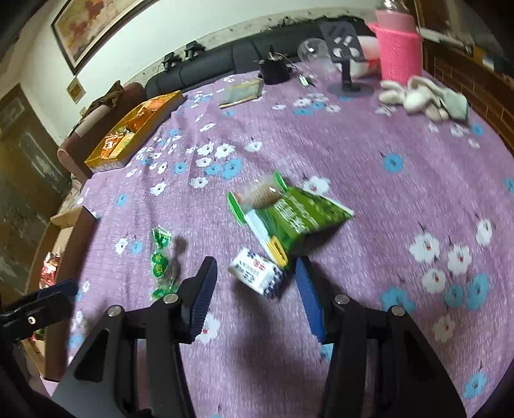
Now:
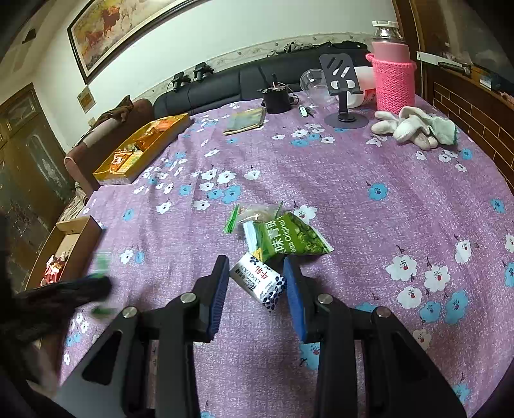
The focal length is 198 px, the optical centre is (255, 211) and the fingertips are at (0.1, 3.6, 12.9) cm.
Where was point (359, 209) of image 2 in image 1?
[376, 182]
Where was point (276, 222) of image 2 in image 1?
[286, 200]
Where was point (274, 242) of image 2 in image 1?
[293, 224]
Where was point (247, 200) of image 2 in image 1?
[250, 174]
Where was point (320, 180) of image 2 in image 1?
[329, 149]
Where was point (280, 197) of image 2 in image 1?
[287, 169]
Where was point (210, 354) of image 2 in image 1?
[219, 353]
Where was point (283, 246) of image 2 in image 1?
[305, 225]
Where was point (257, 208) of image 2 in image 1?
[262, 183]
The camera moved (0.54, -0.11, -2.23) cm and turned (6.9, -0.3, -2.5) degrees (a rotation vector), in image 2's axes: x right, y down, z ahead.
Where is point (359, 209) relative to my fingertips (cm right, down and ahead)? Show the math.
Same point in image 1: (376, 182)
Lens distortion: too large to triangulate
Depth by eye ~ 16.4 cm
Right of the camera ~ 9.6 cm
Down from the camera ~ -0.2 cm
From the fingertips = (right, down, depth) - fingertips = (9.6, -0.2, 16.4) - (0.1, 3.6, 12.9) = (9.5, -3.8, 3.5) cm
Between the fingers? no
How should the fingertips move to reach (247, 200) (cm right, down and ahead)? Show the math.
Same point in image 1: (250, 174)
Lens distortion: small
With the camera's turn undone = (250, 174) rotated by (-6.9, 0.3, 2.5) degrees = (252, 198)
Parallax in x = 252 - 247 = 5 px, too small to triangulate
Depth by eye ~ 21.6 cm
Right of the camera = (x - centre x) * depth / focal length = (247 - 255) * 21.6 / 198 = -0.9 cm
Down from the camera = (y - centre y) * depth / focal length = (200 - 211) * 21.6 / 198 = -1.2 cm
From the fingertips = (right, down, depth) - fingertips = (-0.9, -1.2, 21.6) - (0.1, 3.6, 12.9) = (-1.0, -4.8, 8.7) cm
Between the fingers? no
